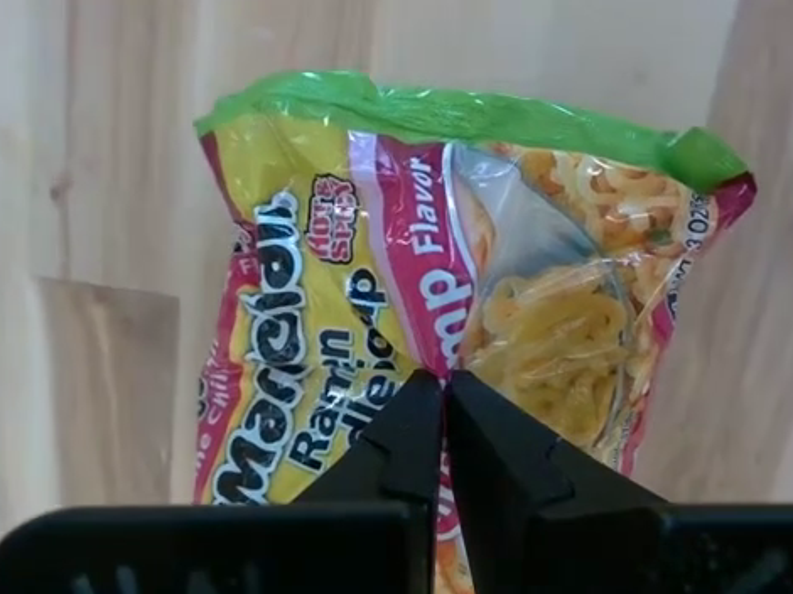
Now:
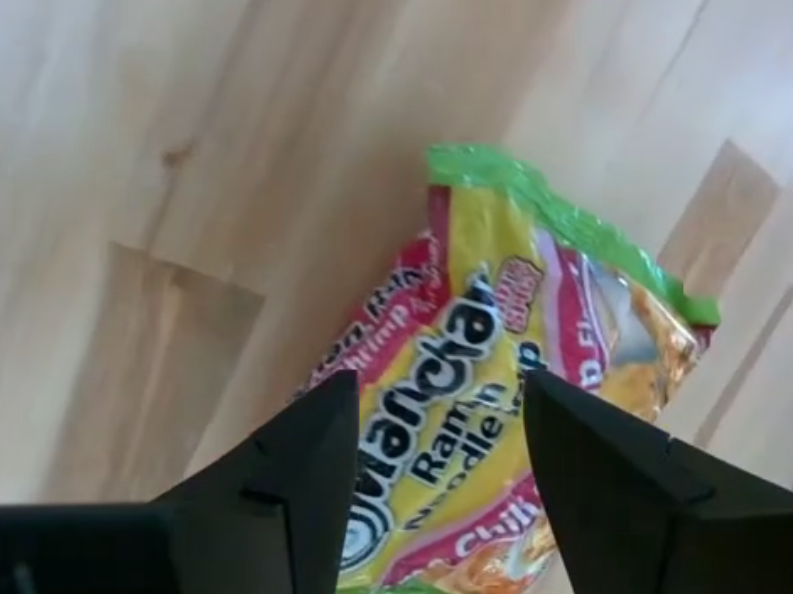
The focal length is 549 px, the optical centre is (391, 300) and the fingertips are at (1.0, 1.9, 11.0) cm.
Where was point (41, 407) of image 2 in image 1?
[35, 430]
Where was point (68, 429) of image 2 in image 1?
[61, 447]
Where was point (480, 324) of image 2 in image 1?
[278, 264]
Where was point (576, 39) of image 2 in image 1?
out of view
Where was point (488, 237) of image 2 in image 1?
[256, 164]
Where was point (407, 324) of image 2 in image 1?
[231, 288]
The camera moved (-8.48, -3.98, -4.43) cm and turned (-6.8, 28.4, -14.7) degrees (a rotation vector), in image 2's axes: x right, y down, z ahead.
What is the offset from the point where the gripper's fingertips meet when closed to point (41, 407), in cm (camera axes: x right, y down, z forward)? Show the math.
Match in image 1: (35, 430)
Lens distortion: small
Corrected for the turn = (35, 430) rotated by (6.8, -28.4, 14.7) degrees = (-635, 218)
Shift in x = -635 - 41 = -676 px
Pixels from centre = -635 - 391 = -1026 px
Depth = (focal length × move right - pixels from centre × move ahead) / shift = (549 × (-8.48) - (-1026) × (-4.43)) / (-676) = (-4655.52 - 4545.18) / (-676) = -9200.7 / (-676) = 13.6 cm
Right of the camera = (x - centre x) × depth / focal length = (41 - 391) × 13.6 / 549 = -8.7 cm
Down from the camera = (y - centre y) × depth / focal length = (407 - 300) × 13.6 / 549 = 2.7 cm
Offset = (right, down, depth) - fingertips = (-8.7, 2.7, 13.6) - (1.0, 1.9, 11.0) = (-9.7, 0.8, 2.6) cm
Is that point where the fingertips would close? no
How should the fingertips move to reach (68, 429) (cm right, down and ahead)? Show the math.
Match in image 1: (61, 447)
Lens distortion: small
Corrected for the turn = (61, 447) rotated by (6.8, -28.4, 14.7) degrees = (-564, 258)
Shift in x = -564 - 68 = -632 px
Pixels from centre = -564 - 391 = -955 px
Depth = (focal length × move right - pixels from centre × move ahead) / shift = (549 × (-8.48) - (-955) × (-4.43)) / (-632) = (-4655.52 - 4230.65) / (-632) = -8886.17 / (-632) = 14.1 cm
Right of the camera = (x - centre x) × depth / focal length = (68 - 391) × 14.1 / 549 = -8.3 cm
Down from the camera = (y - centre y) × depth / focal length = (429 - 300) × 14.1 / 549 = 3.3 cm
Offset = (right, down, depth) - fingertips = (-8.3, 3.3, 14.1) - (1.0, 1.9, 11.0) = (-9.3, 1.4, 3.1) cm
Is that point where the fingertips would close? no
